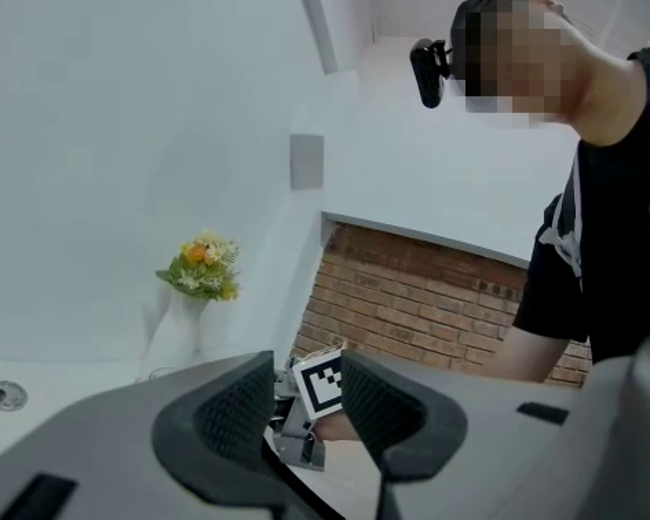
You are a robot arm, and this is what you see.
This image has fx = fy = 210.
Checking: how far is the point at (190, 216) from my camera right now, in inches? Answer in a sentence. The z-distance from the camera to the point at (190, 216) is 18.0 inches.
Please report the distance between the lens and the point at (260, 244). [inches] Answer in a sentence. In this image, the depth of the point at (260, 244) is roughly 30.1 inches.
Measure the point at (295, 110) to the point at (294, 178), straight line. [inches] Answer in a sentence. The vector from the point at (295, 110) to the point at (294, 178) has a length of 11.2 inches.
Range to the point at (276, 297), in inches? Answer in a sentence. The distance from the camera to the point at (276, 297) comes out to 30.0 inches.
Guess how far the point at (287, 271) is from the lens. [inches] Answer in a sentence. The depth of the point at (287, 271) is 30.7 inches.
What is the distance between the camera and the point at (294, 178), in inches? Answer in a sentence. The point at (294, 178) appears at a camera distance of 33.2 inches.
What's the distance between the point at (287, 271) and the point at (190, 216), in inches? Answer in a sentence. A string stretched from the point at (287, 271) to the point at (190, 216) would measure 16.0 inches.
